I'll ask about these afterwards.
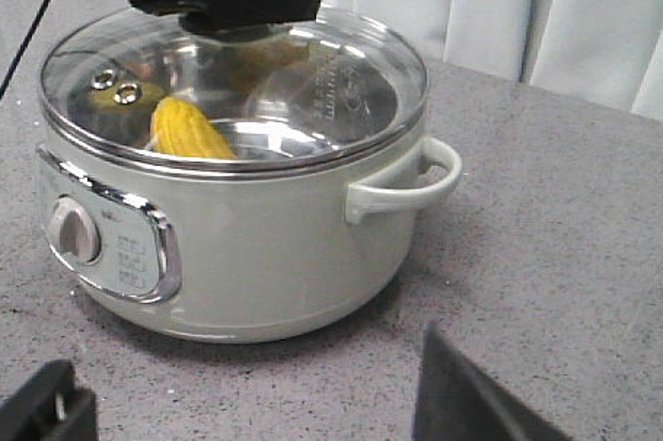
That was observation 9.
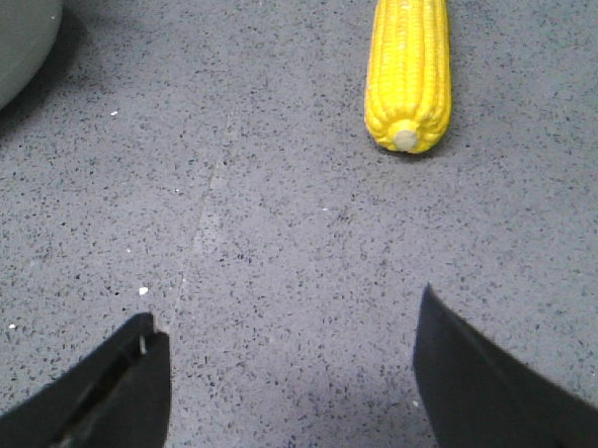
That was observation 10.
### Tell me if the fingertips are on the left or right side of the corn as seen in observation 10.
left

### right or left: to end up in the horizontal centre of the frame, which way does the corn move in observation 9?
right

